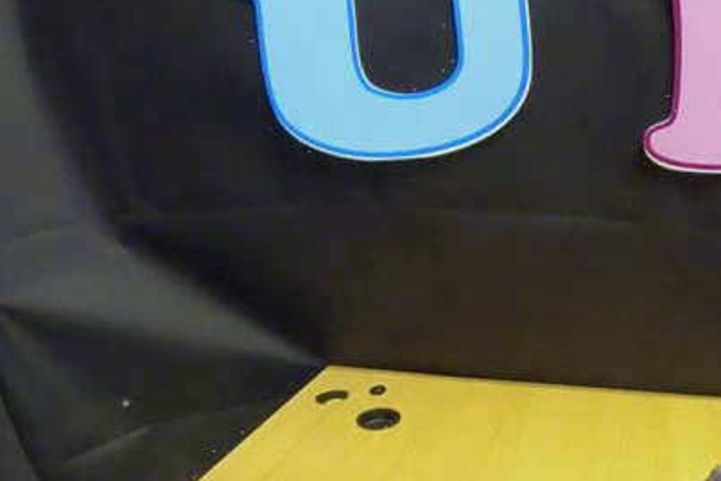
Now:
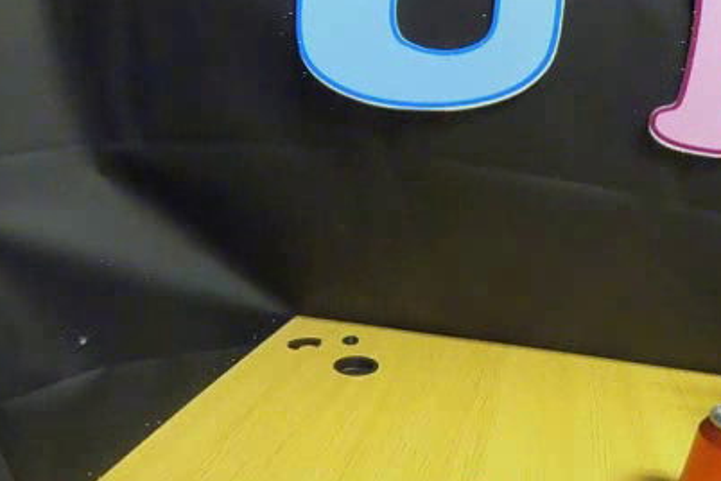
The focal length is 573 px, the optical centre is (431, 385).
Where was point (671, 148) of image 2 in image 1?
[673, 168]
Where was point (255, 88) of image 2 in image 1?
[244, 150]
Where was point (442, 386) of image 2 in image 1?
[461, 436]
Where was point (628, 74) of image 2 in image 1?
[613, 91]
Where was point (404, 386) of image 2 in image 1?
[423, 438]
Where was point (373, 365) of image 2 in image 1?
[396, 416]
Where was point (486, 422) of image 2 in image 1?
[501, 474]
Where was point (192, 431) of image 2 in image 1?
out of view
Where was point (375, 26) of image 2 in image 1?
[342, 75]
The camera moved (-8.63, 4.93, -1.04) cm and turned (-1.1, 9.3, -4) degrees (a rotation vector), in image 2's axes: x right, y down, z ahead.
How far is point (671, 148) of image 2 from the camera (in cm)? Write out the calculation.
In image 1: (673, 168)
Lens distortion: too large to triangulate
Estimated depth ≈ 53.8 cm
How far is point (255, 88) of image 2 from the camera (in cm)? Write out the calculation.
In image 1: (244, 150)
Lens distortion: too large to triangulate
Estimated depth ≈ 56.9 cm
